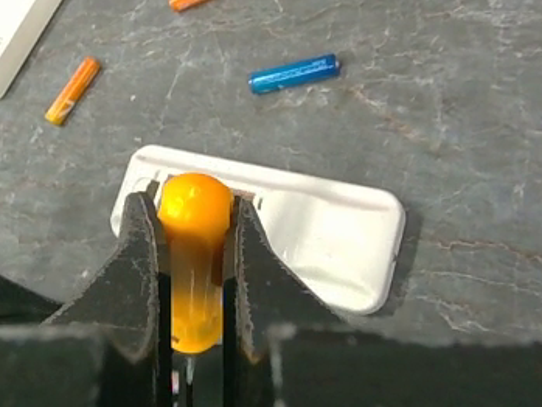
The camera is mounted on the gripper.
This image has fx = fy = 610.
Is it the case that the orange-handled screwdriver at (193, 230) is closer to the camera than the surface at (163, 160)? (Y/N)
Y.
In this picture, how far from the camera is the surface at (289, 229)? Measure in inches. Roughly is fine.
Roughly 10in.
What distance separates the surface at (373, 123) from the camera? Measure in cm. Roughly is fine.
Somewhere near 27cm.
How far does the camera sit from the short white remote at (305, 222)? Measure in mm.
It's 249mm away.
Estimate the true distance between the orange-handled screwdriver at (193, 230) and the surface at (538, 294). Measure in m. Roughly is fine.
Roughly 0.16m.
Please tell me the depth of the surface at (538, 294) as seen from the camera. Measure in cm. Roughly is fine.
The camera is 23cm from the surface at (538, 294).
